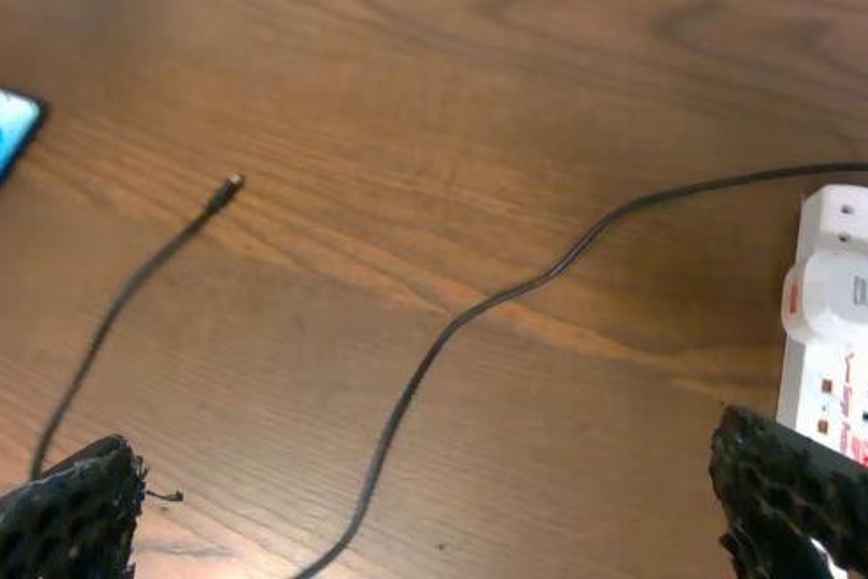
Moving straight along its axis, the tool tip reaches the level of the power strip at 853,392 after 18 centimetres.
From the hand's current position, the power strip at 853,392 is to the right.
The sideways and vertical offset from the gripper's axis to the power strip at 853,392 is 24 centimetres to the right and 12 centimetres down.
